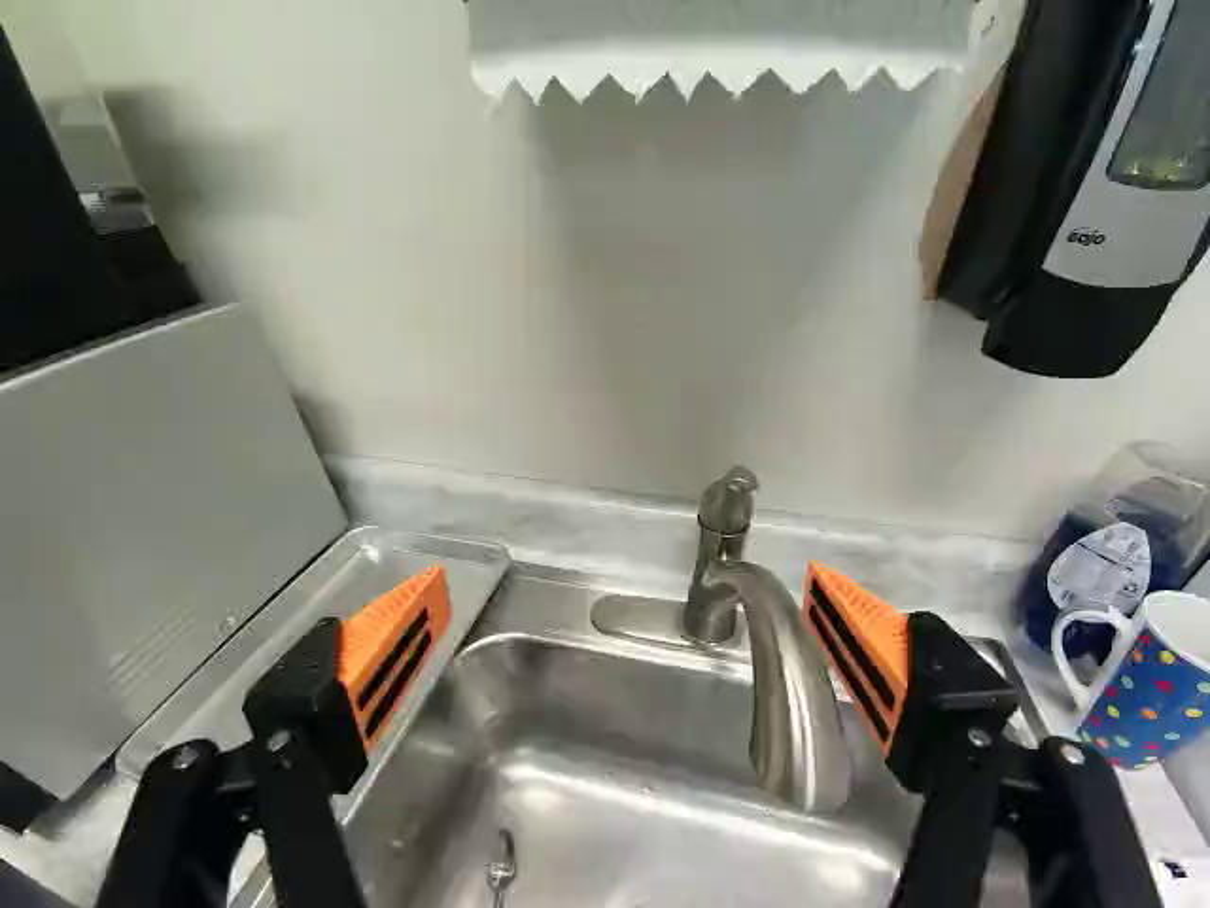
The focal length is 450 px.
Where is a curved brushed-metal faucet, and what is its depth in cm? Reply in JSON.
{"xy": [800, 757], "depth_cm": 22.5}
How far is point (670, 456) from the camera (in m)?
0.514
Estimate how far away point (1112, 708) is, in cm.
36.4
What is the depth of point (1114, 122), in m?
0.223
